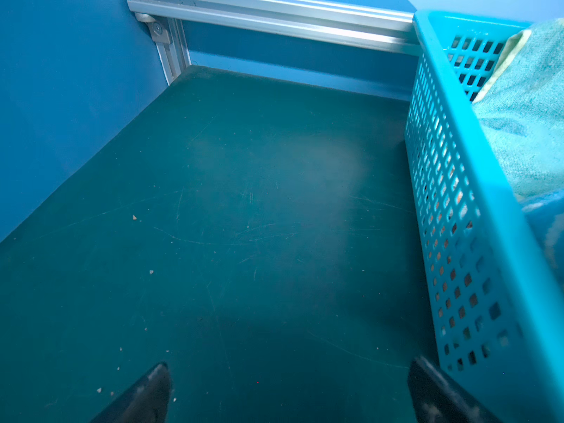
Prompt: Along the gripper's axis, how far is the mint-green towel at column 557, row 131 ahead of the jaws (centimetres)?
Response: 16.8 cm

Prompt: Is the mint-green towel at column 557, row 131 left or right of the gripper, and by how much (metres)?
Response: 0.249 m to the right

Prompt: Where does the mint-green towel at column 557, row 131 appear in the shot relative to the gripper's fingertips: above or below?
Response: above

